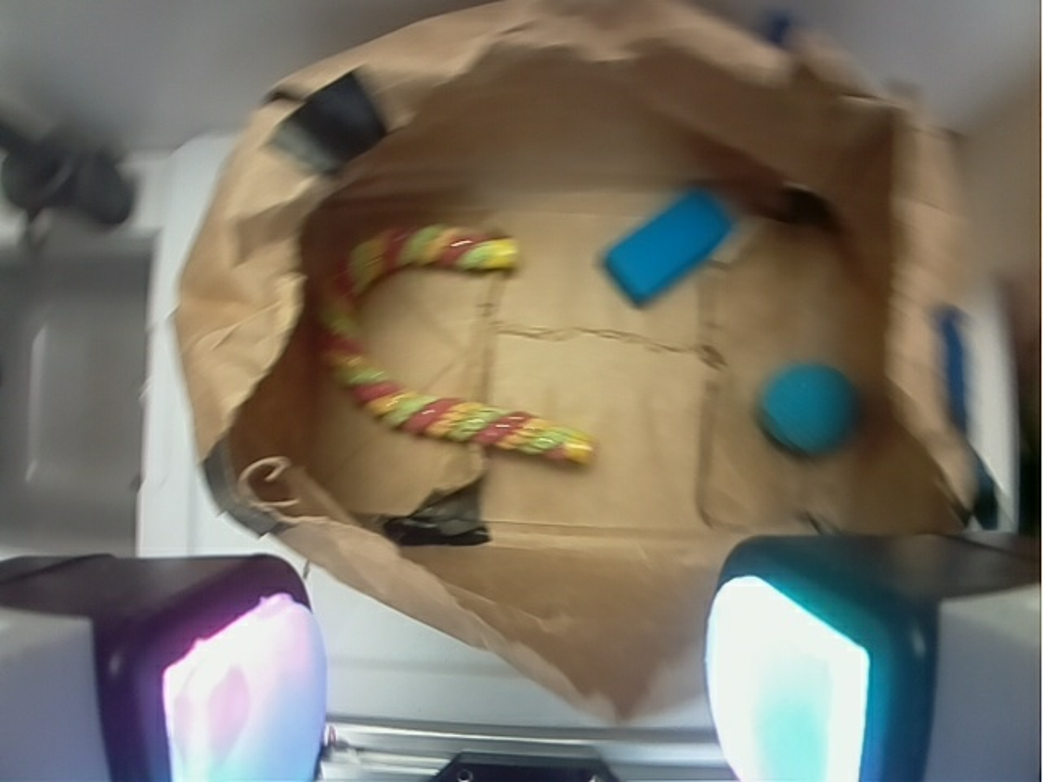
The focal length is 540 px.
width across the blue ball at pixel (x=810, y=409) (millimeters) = 41
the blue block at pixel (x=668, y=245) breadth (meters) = 0.03
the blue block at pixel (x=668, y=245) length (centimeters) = 7
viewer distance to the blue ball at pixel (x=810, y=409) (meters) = 0.22
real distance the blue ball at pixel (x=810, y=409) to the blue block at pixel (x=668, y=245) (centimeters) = 10
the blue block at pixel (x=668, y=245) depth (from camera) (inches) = 10
